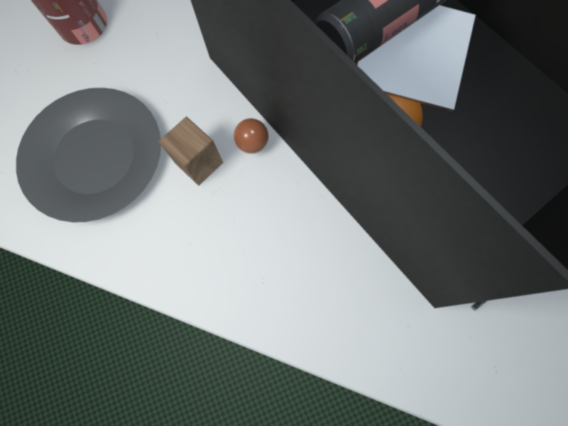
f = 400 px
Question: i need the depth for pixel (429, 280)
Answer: 0.371m

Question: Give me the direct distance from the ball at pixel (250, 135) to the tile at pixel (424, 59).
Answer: 0.193m

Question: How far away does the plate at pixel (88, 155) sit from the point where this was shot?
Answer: 0.473m

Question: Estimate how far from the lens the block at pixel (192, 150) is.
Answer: 0.407m

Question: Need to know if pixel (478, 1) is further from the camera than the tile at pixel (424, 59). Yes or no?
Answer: yes

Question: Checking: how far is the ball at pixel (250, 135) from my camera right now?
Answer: 0.435m

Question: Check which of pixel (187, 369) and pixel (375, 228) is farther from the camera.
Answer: pixel (187, 369)

